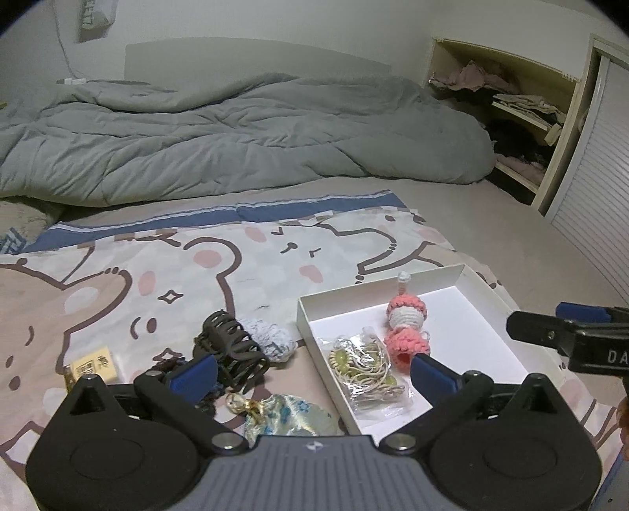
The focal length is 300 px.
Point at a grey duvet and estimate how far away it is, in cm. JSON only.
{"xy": [99, 144], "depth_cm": 49.3}
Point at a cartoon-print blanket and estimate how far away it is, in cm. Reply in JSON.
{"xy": [138, 295], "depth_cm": 36.8}
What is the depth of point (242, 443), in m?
0.06
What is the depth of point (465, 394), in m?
0.08
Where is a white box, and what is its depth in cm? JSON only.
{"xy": [466, 322], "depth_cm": 43.0}
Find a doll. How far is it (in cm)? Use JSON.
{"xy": [407, 313], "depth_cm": 35.7}
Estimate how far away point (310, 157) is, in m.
0.72
